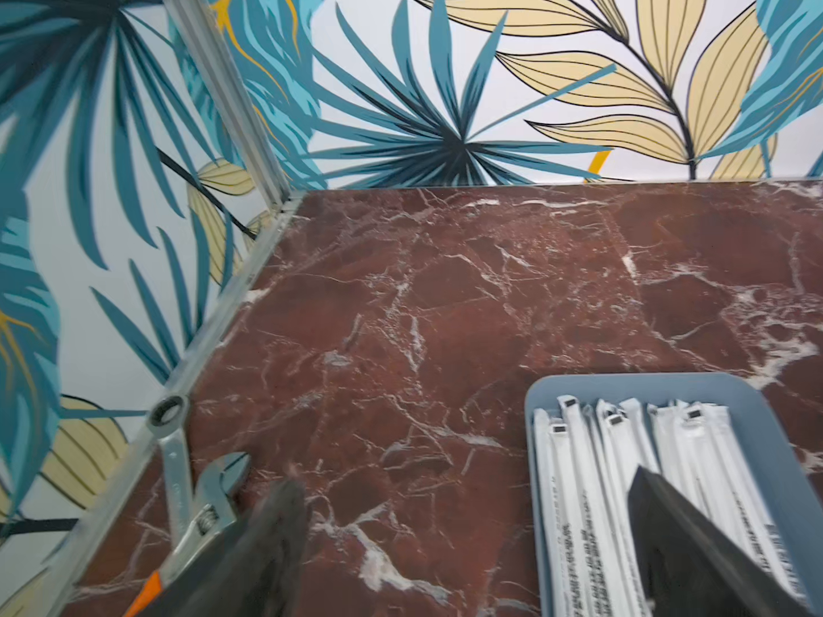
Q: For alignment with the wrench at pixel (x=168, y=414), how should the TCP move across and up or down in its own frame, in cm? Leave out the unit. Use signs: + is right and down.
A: [-28.4, 18.6]
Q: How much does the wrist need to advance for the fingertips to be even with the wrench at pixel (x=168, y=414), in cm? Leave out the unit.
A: 20.4
